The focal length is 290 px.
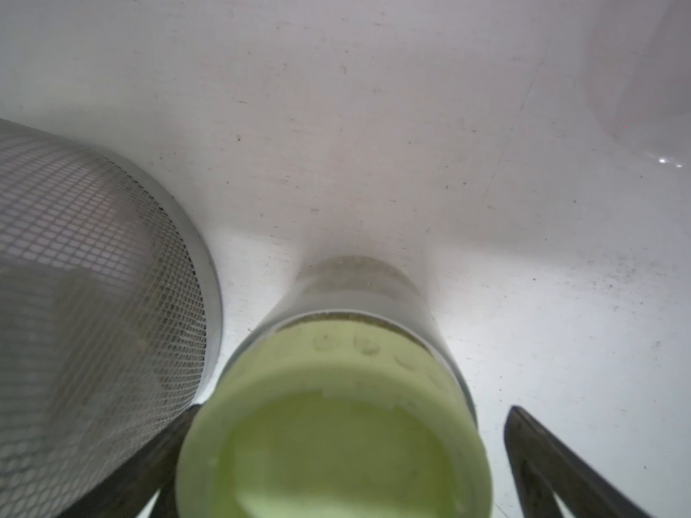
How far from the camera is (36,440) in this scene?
0.086m

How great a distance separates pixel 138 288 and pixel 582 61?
234 millimetres

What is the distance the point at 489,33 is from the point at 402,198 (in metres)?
0.088

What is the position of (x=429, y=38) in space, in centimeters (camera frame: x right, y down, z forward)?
(4.4, -10.6, 14.8)

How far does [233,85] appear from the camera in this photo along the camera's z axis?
6.31 inches

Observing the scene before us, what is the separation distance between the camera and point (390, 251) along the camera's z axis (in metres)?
0.169

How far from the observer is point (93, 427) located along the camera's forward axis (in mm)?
104

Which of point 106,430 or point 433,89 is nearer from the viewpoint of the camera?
point 106,430

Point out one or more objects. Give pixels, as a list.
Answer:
- jar (363, 292)

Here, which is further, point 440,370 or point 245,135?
point 245,135

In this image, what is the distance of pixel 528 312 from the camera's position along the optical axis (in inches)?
6.66

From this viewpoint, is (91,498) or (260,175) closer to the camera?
(91,498)

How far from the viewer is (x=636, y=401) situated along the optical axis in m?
0.175

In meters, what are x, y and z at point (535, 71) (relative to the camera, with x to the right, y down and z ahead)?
(0.099, -0.091, 0.147)

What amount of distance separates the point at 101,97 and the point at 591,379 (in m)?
0.328

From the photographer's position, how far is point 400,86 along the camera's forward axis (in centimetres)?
15.4

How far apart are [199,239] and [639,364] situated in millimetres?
274

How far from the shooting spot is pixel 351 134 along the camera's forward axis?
16.0 centimetres
